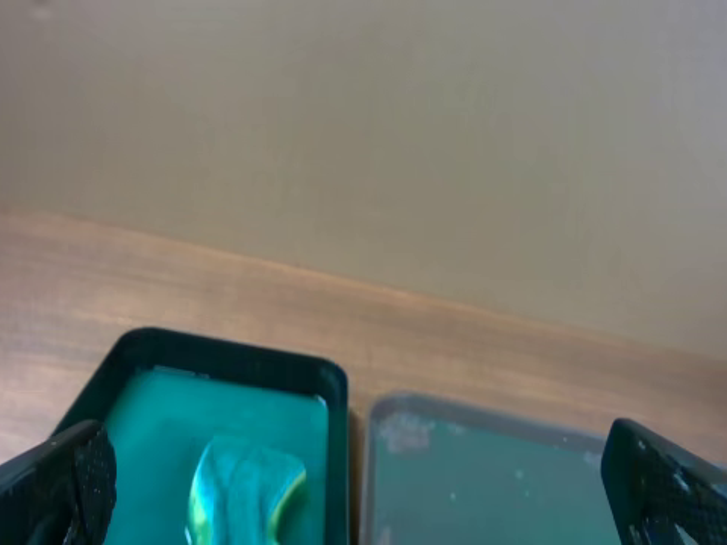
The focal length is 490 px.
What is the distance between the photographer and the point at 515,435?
0.456 meters

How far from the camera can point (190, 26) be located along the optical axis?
0.513 m

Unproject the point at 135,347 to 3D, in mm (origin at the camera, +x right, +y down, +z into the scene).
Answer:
(-188, 62, 402)

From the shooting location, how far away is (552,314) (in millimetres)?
669

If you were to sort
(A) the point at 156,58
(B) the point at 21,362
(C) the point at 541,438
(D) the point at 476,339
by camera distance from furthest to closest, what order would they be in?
(D) the point at 476,339 > (A) the point at 156,58 > (C) the point at 541,438 > (B) the point at 21,362

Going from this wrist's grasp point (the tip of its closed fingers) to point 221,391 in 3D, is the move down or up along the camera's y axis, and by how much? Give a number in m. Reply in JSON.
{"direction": "down", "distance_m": 0.067}

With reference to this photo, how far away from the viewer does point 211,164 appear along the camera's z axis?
580 mm

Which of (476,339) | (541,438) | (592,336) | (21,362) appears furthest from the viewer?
(592,336)

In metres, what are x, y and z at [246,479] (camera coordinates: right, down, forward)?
(-0.075, 0.132, 0.312)

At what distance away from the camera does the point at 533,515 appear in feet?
1.251

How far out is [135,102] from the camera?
1.798 ft

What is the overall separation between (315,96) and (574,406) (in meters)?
0.441

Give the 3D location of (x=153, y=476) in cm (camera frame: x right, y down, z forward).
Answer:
(-14.3, 13.9, 33.1)

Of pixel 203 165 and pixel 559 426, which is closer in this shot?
pixel 559 426

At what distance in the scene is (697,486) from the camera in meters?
0.070

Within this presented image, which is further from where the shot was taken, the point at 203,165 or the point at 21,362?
the point at 203,165

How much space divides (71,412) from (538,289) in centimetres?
54.4

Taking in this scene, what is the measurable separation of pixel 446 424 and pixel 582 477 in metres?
0.126

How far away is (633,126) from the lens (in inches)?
21.95

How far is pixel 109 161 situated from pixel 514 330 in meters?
0.545

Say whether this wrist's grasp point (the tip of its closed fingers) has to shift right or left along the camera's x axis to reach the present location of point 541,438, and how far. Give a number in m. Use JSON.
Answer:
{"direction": "right", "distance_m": 0.168}

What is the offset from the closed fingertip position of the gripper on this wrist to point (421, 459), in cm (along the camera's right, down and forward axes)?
(5.0, 12.1, 31.0)

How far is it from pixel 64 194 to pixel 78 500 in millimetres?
620

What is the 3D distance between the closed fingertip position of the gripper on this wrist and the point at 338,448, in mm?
298

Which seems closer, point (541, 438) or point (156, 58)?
point (541, 438)

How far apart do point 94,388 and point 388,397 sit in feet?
0.779

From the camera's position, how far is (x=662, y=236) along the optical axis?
618 millimetres
